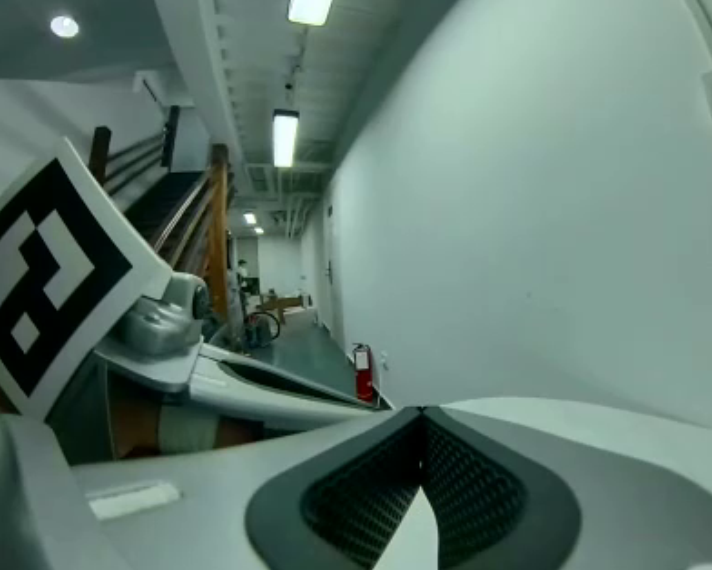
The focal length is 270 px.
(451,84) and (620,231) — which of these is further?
(451,84)

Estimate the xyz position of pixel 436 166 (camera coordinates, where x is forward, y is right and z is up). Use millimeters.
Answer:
(1037, 315, 493)

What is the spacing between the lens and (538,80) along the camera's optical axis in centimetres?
50.4

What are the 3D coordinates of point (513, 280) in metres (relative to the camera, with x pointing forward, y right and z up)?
(0.687, 0.437, 0.011)

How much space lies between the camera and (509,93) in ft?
2.00

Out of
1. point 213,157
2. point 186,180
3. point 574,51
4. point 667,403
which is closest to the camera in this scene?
point 667,403

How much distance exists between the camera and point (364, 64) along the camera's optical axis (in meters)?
1.76

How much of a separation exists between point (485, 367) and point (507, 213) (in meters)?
0.51

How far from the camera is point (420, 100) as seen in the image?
112.4 cm

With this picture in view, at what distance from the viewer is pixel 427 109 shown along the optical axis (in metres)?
1.07

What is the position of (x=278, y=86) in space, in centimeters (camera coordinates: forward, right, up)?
(207.6, -73.3, 165.8)

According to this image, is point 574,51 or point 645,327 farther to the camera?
point 574,51

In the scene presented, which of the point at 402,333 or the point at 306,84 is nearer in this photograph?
the point at 402,333

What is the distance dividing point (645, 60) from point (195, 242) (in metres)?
2.59

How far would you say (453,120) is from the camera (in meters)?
0.89

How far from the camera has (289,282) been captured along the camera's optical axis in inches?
182.76

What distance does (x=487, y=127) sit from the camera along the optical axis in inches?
28.37

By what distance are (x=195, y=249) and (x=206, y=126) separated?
3.905ft

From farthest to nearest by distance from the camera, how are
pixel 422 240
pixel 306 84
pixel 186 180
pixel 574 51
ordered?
pixel 186 180
pixel 306 84
pixel 422 240
pixel 574 51

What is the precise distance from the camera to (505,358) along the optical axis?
0.73 m

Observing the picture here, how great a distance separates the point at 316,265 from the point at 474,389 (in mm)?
3527

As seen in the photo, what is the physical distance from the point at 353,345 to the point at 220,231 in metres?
1.79

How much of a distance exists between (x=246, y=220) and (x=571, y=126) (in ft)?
15.02
